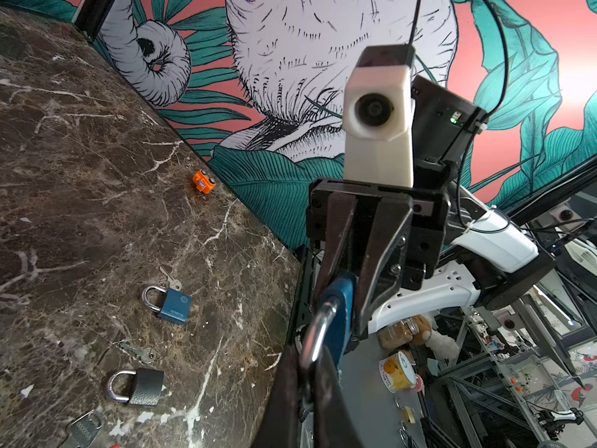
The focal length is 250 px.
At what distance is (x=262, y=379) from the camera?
15.59 inches

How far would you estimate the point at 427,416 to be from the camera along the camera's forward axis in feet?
2.370

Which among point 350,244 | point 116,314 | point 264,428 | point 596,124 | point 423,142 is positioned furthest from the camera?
point 596,124

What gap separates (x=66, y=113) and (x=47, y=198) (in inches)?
6.53

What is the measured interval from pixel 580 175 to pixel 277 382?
860 mm

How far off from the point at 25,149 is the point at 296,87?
19.03 inches

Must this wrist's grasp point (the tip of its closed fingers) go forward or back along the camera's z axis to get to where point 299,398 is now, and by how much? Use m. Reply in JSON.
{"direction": "back", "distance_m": 0.017}

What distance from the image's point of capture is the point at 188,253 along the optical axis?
0.423 m

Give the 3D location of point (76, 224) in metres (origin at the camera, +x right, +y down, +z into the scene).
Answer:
(-0.274, 0.000, 0.318)

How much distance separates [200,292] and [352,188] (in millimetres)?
314

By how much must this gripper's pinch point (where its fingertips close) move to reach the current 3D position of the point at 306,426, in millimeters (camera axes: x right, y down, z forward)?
(11, 248, 308)

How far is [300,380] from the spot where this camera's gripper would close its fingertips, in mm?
16

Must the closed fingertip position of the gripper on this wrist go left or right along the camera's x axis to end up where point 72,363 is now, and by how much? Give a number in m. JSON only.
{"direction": "left", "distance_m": 0.215}

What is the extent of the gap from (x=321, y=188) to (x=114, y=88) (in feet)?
1.835

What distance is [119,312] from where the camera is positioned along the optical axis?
30.0 cm

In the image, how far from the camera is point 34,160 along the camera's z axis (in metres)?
0.321

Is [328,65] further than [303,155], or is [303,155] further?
[303,155]

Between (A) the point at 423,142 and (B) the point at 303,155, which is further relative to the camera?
(B) the point at 303,155

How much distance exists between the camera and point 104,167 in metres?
0.392

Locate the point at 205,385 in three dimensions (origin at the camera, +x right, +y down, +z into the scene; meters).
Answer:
(-0.117, 0.191, 0.328)

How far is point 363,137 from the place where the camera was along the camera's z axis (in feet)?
0.477

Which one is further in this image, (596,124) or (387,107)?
(596,124)

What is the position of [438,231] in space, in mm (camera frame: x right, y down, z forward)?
(97, 5, 170)

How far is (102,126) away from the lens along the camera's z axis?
1.423 feet

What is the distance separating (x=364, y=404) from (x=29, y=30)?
90.6 cm

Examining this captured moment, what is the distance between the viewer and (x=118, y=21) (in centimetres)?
58.1

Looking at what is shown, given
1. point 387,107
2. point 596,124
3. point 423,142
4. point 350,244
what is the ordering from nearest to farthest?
point 387,107
point 350,244
point 423,142
point 596,124
